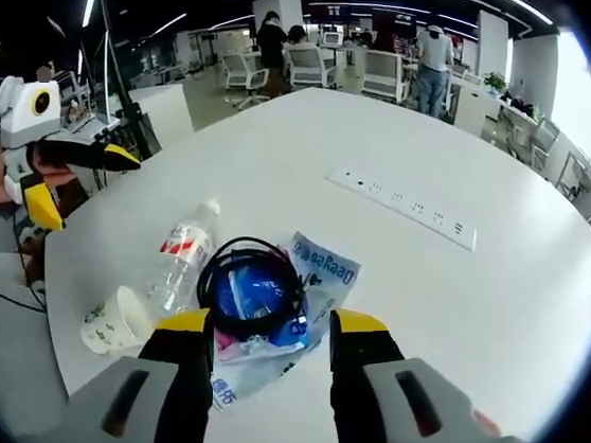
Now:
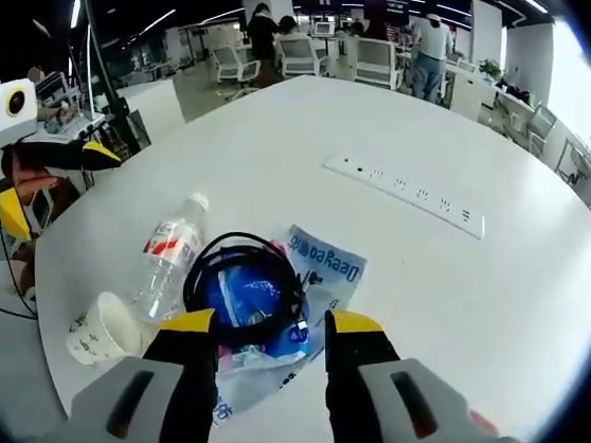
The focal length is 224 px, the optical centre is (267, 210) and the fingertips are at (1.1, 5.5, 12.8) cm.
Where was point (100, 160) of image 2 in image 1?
[121, 162]
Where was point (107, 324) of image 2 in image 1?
[124, 315]
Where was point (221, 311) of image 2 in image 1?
[230, 306]
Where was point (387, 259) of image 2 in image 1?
[383, 266]
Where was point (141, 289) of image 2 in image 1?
[156, 285]
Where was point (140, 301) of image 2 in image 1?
[155, 295]
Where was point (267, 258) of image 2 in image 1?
[273, 260]
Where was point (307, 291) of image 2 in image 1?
[307, 291]
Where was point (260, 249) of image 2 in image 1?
[266, 253]
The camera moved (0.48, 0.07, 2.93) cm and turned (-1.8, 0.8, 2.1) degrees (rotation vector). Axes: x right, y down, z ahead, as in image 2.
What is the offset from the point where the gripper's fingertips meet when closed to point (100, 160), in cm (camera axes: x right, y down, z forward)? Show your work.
In image 1: (121, 162)
Lens distortion: too large to triangulate
Depth ≈ 17.5 cm
Right of the camera ≈ -16.9 cm
Down from the camera ≈ -5.1 cm
From the fingertips = (right, down, depth) - fingertips = (-16.9, -5.1, 17.5) - (1.1, 5.5, 12.8) = (-18.0, -10.6, 4.7) cm
Is that point where the fingertips would close? no
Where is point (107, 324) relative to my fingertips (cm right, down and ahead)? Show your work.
In image 1: (124, 315)
Lens distortion: too large to triangulate
Depth ≈ 15.1 cm
Right of the camera ≈ -15.2 cm
Down from the camera ≈ 10.9 cm
From the fingertips = (right, down, depth) - fingertips = (-15.2, 10.9, 15.1) - (1.1, 5.5, 12.8) = (-16.3, 5.4, 2.3) cm
Is that point where the fingertips would close? no
